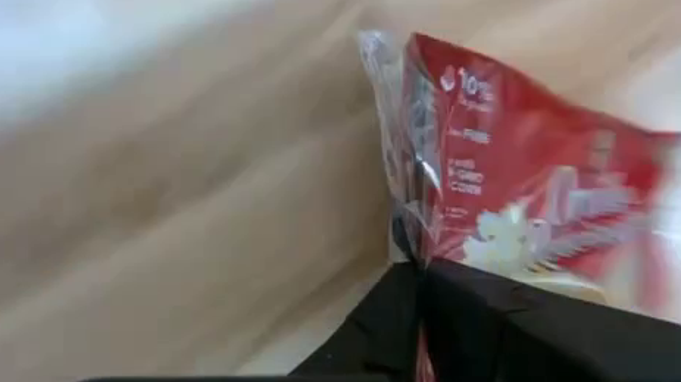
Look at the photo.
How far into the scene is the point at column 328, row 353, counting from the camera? 6.4 centimeters
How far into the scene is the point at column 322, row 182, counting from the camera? 12.6 centimeters
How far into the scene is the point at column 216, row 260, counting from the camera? 11.4 centimeters
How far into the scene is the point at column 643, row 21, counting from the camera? 19.5 centimeters
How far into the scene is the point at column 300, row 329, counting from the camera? 12.7 centimeters
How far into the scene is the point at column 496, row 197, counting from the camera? 15.1 centimeters
